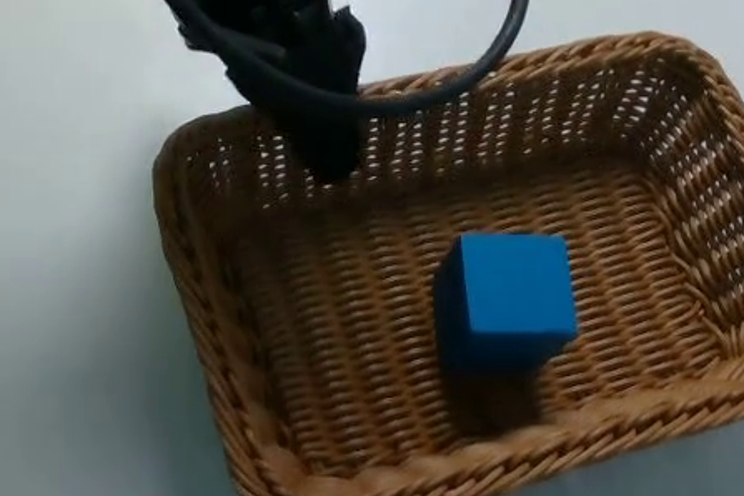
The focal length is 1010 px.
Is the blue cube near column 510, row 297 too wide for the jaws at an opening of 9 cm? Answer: No.
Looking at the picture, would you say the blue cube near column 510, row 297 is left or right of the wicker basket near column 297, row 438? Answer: right
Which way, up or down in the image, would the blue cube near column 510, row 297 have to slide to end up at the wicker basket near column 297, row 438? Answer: down
